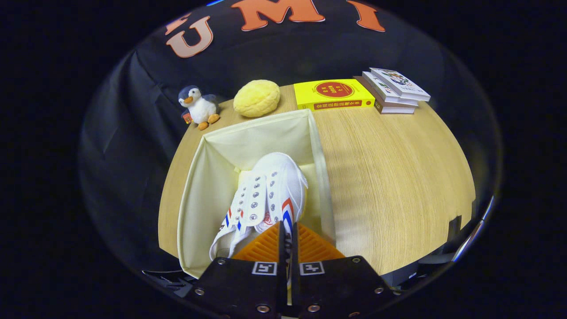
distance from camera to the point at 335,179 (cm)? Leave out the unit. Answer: 30.5
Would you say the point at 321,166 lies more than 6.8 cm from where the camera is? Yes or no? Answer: yes
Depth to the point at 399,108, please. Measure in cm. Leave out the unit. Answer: 34.9
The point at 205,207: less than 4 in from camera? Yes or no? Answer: no
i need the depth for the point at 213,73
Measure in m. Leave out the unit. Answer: 0.568
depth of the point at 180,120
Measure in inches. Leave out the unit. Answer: 30.9
